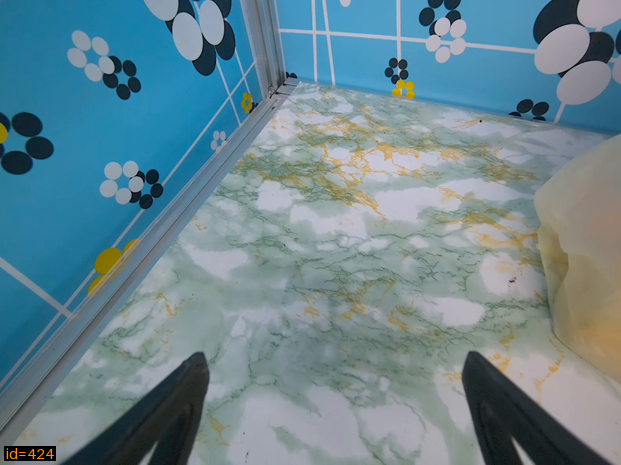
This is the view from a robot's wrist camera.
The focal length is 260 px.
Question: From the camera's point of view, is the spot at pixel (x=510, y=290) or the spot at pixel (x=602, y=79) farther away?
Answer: spot at pixel (x=602, y=79)

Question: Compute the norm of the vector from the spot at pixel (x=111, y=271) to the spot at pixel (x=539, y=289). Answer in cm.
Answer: 42.8

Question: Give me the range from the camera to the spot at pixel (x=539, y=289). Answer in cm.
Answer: 21.4

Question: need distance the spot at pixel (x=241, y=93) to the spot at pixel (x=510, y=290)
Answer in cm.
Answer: 45.5

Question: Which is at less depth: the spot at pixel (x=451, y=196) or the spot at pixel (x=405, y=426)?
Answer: spot at pixel (x=405, y=426)

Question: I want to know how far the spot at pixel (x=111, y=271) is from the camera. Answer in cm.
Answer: 31.1

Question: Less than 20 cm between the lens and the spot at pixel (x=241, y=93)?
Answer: no

